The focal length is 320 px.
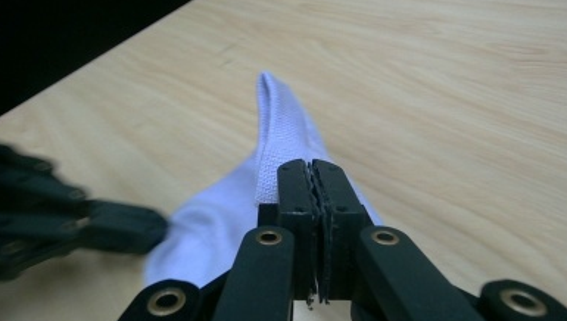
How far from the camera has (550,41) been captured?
0.759 feet

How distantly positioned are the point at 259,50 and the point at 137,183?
16.7 centimetres

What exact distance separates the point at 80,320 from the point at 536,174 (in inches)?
9.88

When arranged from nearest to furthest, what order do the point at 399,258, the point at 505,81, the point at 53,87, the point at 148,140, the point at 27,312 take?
the point at 399,258
the point at 27,312
the point at 505,81
the point at 148,140
the point at 53,87

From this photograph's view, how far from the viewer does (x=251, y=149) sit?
0.222m

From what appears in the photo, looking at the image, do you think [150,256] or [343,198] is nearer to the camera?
[343,198]

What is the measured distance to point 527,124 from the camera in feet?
0.618

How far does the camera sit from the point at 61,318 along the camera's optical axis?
16.7 centimetres

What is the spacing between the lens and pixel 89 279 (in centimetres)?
18.0

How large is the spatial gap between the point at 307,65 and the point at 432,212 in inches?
6.45

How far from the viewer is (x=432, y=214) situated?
164mm

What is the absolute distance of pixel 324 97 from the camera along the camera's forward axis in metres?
0.241

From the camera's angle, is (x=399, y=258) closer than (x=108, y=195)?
Yes

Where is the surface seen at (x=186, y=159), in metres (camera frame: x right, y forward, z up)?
(-0.070, 0.228, 0.000)

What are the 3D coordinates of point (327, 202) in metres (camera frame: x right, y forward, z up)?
(0.011, 0.079, -0.010)

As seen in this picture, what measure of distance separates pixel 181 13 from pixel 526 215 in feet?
1.372

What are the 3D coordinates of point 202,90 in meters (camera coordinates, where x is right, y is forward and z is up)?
(-0.072, 0.283, 0.062)

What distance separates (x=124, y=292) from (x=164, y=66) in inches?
9.11

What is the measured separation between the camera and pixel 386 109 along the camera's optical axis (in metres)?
0.220

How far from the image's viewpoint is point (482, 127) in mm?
194

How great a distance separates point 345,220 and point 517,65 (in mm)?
225

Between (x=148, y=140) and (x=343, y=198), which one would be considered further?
(x=148, y=140)

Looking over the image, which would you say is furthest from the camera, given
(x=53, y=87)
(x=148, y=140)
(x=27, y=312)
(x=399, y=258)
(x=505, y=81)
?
(x=53, y=87)
